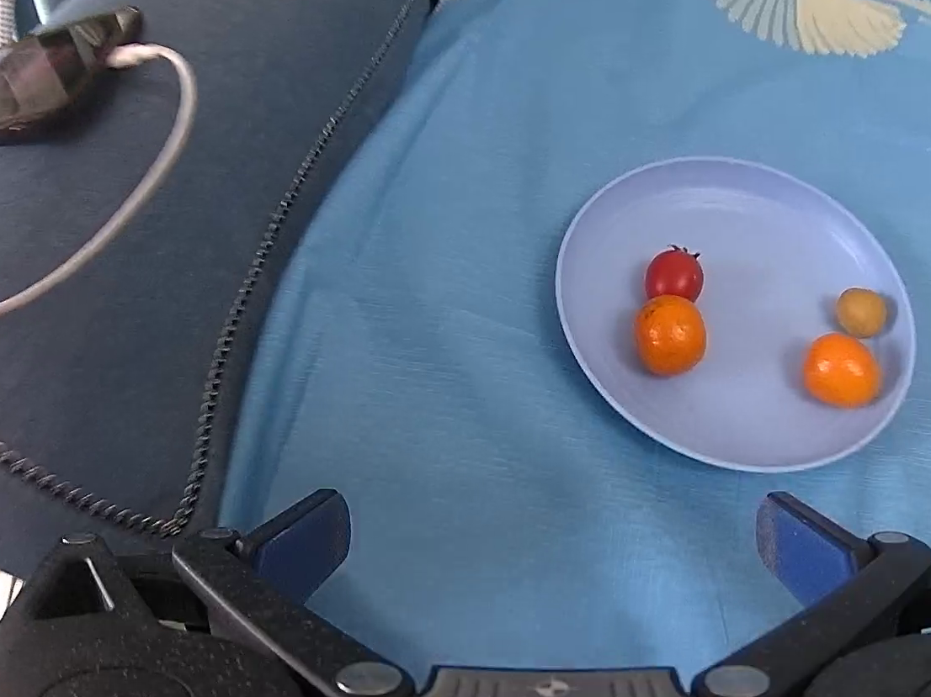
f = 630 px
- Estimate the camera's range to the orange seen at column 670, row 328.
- The camera is 11.2 inches from the orange seen at column 670, row 328.
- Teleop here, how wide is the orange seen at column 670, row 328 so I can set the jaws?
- Maybe 1.3 inches.
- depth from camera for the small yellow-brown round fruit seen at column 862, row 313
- Somewhere near 12.1 inches.
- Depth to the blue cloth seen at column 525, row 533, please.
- Maybe 10.3 inches.
